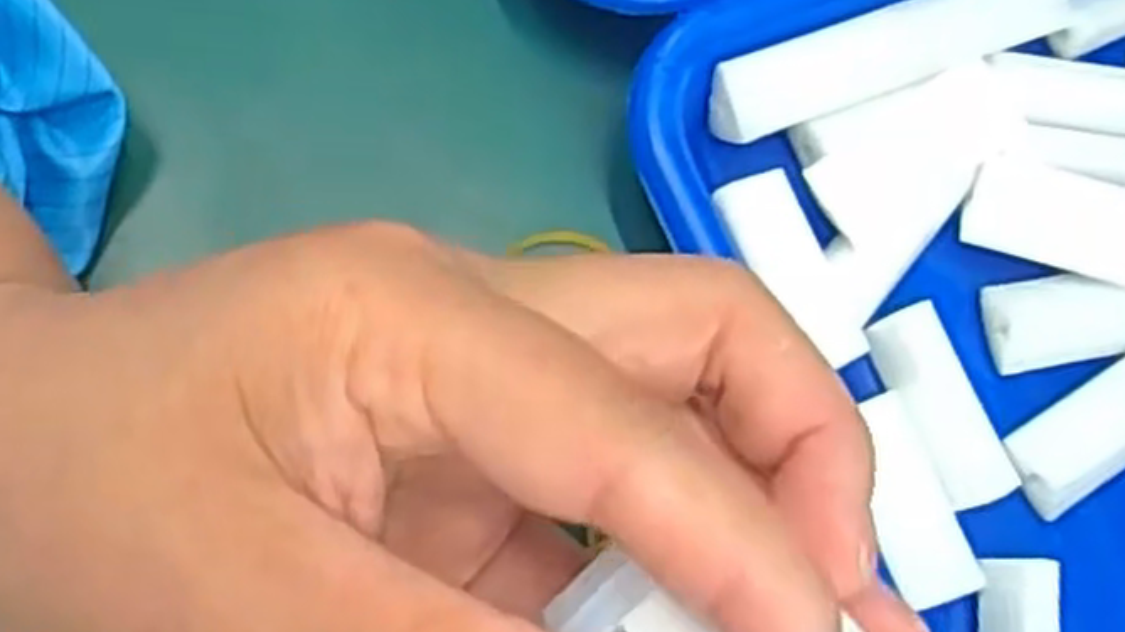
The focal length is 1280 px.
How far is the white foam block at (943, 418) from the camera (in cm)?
28.3
